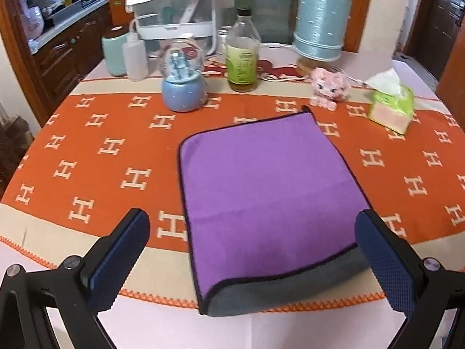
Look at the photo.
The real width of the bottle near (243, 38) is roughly 2.8 inches.
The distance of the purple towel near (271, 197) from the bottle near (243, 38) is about 13.0 inches.
